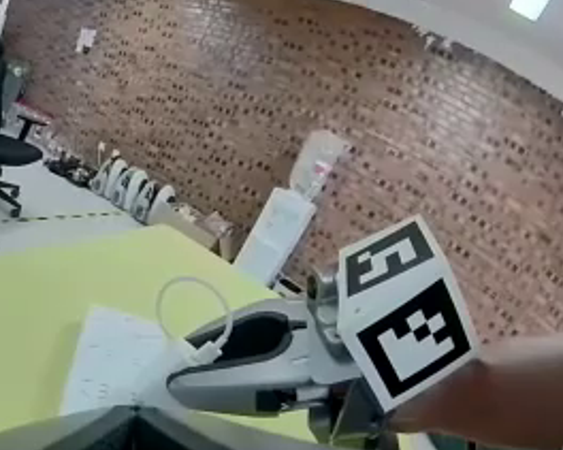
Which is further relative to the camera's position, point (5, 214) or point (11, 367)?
point (5, 214)

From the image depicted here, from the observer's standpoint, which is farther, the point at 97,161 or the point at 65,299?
the point at 97,161

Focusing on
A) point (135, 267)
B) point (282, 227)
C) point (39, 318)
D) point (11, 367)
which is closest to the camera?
point (11, 367)

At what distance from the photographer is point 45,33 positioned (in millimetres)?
3252

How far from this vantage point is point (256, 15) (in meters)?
2.717

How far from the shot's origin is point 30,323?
0.233m

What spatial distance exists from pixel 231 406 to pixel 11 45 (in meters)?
5.827

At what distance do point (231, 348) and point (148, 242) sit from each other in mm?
393

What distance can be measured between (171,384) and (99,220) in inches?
95.67

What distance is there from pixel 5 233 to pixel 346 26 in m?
2.905

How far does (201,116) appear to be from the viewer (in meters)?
2.875

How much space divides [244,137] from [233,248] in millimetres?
951

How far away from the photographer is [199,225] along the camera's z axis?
2471 millimetres

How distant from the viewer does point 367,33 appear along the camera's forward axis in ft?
8.327

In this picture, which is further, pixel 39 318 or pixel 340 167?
pixel 340 167

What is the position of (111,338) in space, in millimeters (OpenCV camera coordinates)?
(-149, 106, 256)

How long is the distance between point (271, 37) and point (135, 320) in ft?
9.644

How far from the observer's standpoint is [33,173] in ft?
7.628

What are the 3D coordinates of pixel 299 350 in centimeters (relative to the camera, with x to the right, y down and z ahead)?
(1.5, 8.0, 21.1)

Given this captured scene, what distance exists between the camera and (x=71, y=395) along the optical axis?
0.574ft

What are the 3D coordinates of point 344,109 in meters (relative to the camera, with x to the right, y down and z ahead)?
(0.510, -0.869, 2.611)

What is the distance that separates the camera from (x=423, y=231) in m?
0.211

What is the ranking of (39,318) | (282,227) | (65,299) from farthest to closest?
(282,227)
(65,299)
(39,318)
